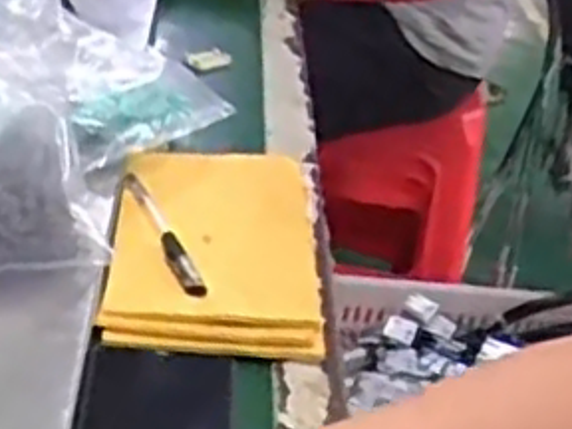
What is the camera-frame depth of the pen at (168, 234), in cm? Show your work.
Opposite edges: (127, 172), (200, 297)
Physical span parallel to the image plane ≈ 9.2 cm
Apparent span = √((200 − 127)² + (297 − 172)²) = 145 px
Focal length ≈ 1110 px
Distance = focal length × physical span ÷ apparent span = 1110 × 9.2 ÷ 145 = 70.4 cm
